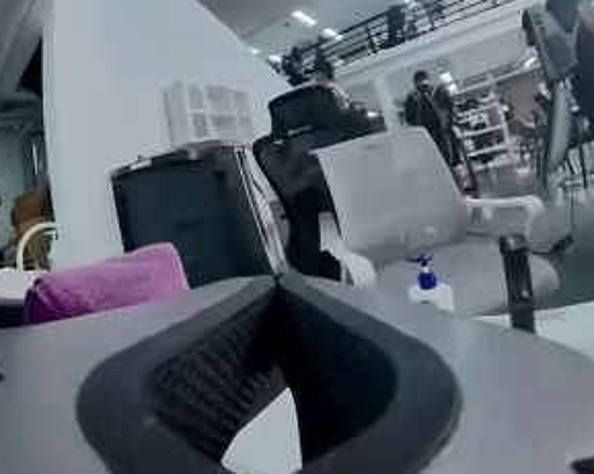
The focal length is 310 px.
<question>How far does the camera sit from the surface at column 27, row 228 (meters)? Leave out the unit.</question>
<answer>1.7</answer>
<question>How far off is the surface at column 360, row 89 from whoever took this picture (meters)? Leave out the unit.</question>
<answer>5.7</answer>
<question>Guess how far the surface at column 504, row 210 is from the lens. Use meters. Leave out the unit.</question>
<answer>0.9</answer>
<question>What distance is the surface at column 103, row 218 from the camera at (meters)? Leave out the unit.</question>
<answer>1.3</answer>
